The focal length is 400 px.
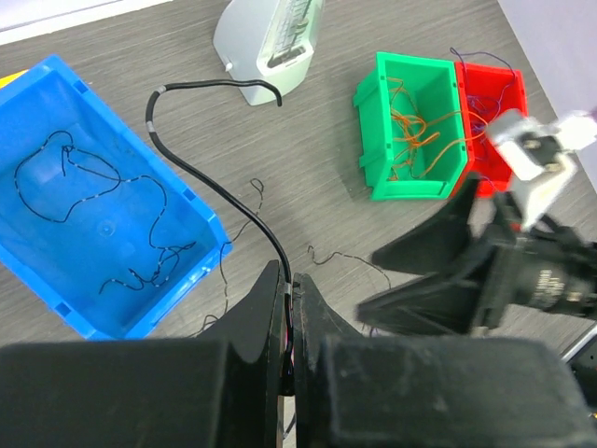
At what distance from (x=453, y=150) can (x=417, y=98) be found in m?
0.11

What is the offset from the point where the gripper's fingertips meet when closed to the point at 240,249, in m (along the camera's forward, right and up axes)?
(0.344, -0.068, -0.013)

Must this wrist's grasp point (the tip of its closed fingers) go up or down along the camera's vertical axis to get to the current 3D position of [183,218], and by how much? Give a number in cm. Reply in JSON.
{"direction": "up", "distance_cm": 2.4}

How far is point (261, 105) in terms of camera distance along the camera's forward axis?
20.93 inches

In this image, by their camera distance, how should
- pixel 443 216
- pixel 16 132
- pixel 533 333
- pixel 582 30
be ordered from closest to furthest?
pixel 443 216 → pixel 16 132 → pixel 533 333 → pixel 582 30

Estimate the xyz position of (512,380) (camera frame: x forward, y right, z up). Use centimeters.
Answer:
(3.2, 1.7, -1.3)

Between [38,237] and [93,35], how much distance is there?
24.7 cm

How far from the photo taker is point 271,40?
44.1 centimetres

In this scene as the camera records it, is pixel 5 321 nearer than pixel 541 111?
Yes

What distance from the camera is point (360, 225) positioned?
55.1 cm

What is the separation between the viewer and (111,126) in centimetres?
36.4

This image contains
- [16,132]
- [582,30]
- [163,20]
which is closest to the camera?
[16,132]

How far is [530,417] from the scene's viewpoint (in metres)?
0.03

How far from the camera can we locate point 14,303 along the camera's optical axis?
41.1 cm

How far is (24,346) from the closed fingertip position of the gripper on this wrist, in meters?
0.12

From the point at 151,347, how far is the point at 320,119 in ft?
1.80

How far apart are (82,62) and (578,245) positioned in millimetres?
528

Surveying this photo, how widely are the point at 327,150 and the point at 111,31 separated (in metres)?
0.31

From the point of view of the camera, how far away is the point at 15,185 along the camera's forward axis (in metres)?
0.42

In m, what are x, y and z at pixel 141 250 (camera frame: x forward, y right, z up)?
(0.455, -0.178, -0.030)

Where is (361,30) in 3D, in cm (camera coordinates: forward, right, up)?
(60.2, 9.4, 29.0)

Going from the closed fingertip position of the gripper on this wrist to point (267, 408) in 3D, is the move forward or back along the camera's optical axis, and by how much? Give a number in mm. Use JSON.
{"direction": "back", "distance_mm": 93}

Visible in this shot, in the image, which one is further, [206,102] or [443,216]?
[206,102]

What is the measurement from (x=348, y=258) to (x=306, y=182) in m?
0.12

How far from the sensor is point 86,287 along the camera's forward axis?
0.43 metres

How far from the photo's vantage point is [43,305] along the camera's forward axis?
41.9 cm
